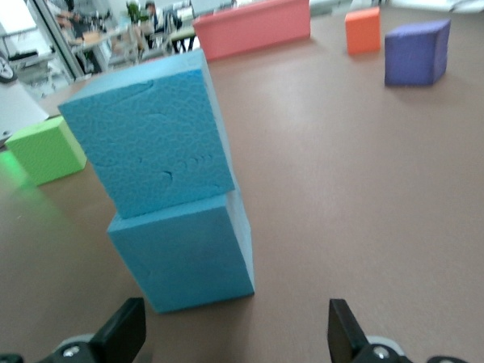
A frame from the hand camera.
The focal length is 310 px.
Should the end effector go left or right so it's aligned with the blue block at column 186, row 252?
left
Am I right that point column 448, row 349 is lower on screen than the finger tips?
yes
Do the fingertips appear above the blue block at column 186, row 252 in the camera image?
no
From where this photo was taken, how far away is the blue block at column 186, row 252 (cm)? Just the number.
16.0
